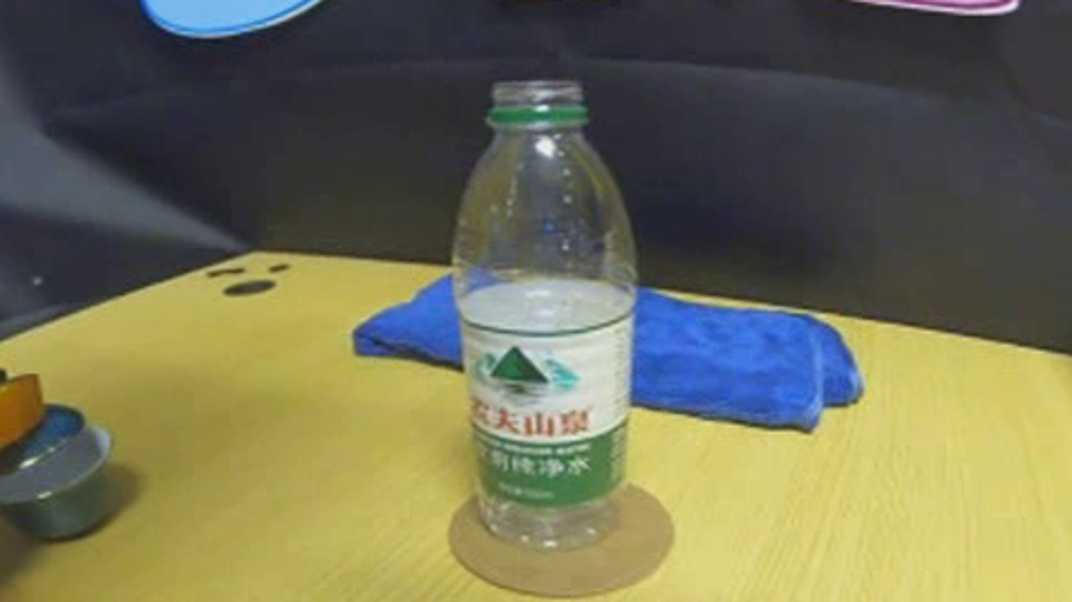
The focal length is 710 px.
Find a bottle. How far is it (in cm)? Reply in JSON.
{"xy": [542, 215], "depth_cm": 22.4}
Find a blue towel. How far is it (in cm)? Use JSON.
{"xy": [710, 372], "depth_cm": 39.8}
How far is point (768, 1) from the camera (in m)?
0.382
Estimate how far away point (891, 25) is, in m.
0.357
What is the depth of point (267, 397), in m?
0.472
